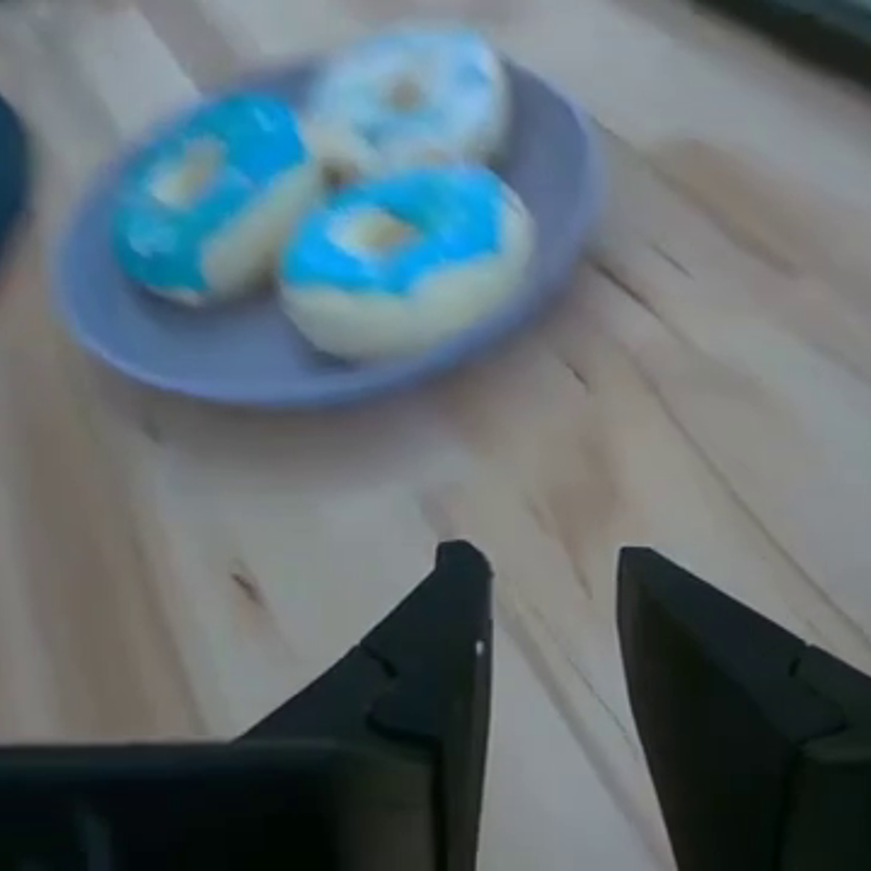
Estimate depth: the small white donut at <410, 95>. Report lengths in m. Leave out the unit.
0.292
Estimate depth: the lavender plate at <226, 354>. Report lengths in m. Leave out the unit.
0.264
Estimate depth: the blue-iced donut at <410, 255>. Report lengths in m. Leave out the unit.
0.228
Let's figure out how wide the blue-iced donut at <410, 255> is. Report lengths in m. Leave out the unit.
0.077
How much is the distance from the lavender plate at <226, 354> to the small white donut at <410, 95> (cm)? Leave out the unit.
11.9
